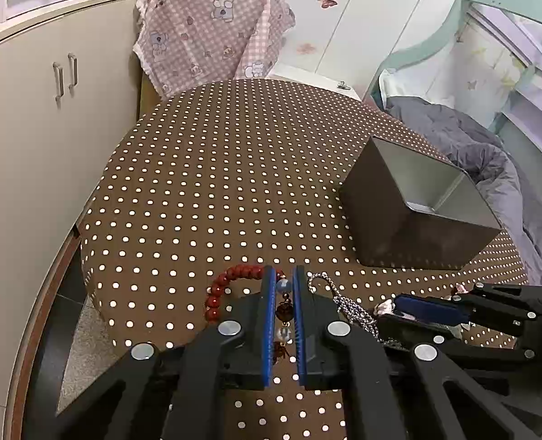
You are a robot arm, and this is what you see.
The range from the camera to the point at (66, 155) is 25 inches.
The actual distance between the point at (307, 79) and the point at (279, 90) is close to 48 inches.
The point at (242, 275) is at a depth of 7 inches.
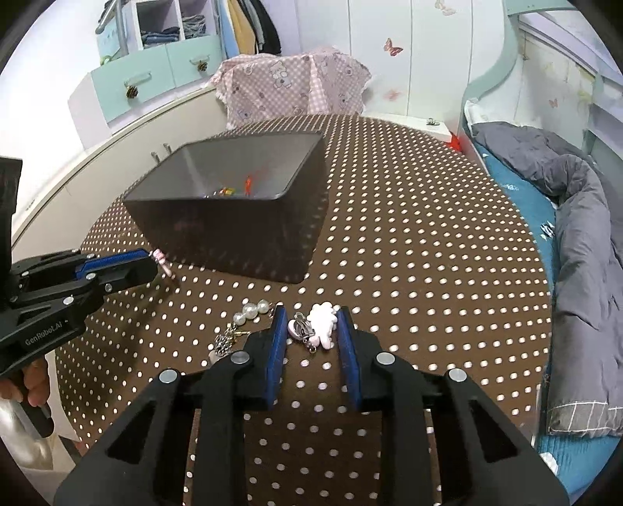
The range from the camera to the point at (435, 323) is 5 inches.
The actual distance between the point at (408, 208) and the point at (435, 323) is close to 4 inches.
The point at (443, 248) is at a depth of 6 inches.
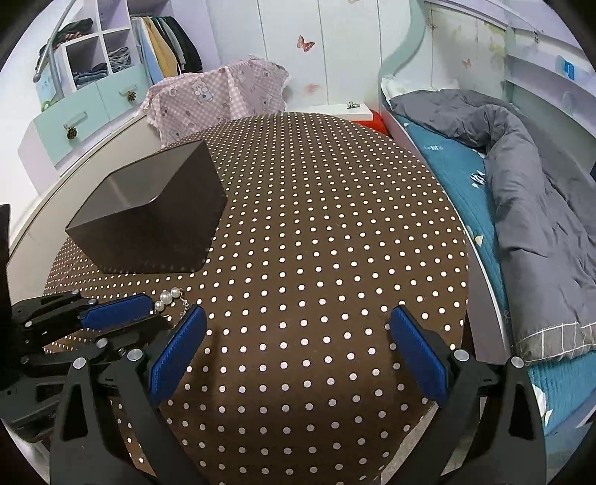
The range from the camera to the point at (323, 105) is 56 inches.
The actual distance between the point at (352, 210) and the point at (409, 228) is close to 2 inches.
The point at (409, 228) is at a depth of 6 inches.
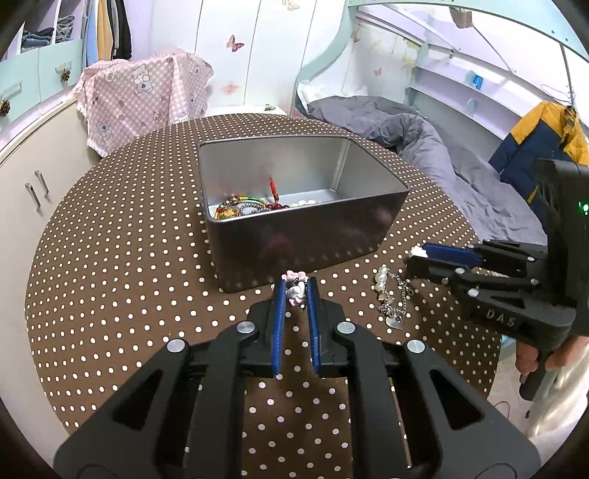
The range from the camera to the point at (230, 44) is 44 inches.
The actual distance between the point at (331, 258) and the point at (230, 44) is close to 65 inches.
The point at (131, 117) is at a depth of 27 inches.
